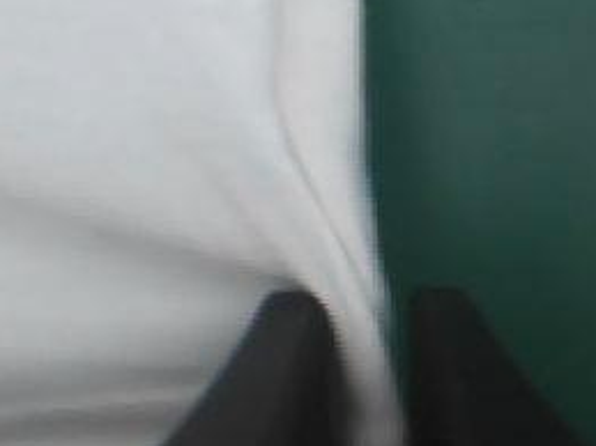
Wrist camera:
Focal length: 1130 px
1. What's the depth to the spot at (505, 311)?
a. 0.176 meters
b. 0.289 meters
a. 0.176 meters
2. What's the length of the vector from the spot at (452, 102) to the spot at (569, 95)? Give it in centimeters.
1.8 centimeters
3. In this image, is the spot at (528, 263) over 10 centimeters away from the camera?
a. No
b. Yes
b. Yes
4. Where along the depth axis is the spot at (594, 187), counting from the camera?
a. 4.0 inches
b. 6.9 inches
b. 6.9 inches
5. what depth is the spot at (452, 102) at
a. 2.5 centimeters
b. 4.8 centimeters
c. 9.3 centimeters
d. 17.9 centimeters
d. 17.9 centimeters
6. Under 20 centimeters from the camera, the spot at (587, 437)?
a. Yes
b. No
a. Yes
